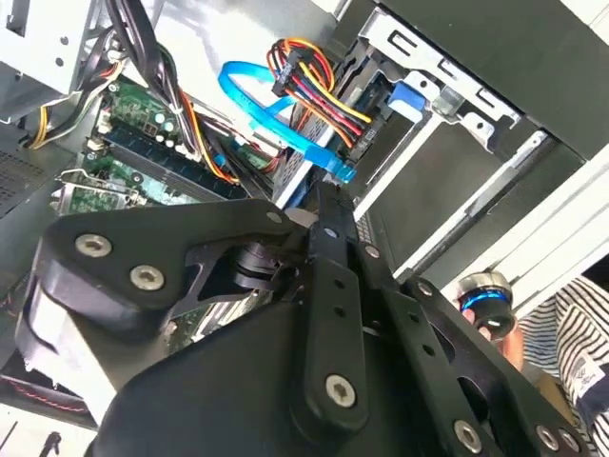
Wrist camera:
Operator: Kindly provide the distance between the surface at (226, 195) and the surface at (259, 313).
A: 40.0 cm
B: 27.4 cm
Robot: B
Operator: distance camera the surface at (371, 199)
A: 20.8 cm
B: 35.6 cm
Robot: A
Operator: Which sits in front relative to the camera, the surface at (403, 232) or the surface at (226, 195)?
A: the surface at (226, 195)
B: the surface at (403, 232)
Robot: B
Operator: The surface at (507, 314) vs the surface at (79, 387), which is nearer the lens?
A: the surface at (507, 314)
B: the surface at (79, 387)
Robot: B
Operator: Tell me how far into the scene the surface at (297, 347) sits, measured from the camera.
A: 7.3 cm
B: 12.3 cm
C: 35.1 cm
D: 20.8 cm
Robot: A
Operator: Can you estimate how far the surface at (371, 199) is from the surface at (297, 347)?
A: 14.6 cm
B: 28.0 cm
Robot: A
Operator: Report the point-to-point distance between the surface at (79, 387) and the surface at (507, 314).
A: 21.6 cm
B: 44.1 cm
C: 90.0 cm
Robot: B
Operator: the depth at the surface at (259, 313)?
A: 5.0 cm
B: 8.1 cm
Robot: B
